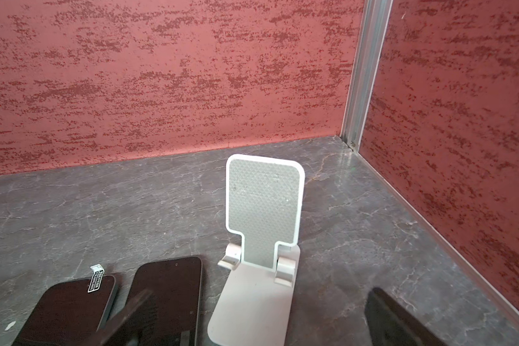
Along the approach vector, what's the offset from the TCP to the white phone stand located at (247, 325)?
5.2 cm more.

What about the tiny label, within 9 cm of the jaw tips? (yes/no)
no

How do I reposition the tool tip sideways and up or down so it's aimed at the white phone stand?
The offset is 0.7 cm to the left and 10.3 cm down.

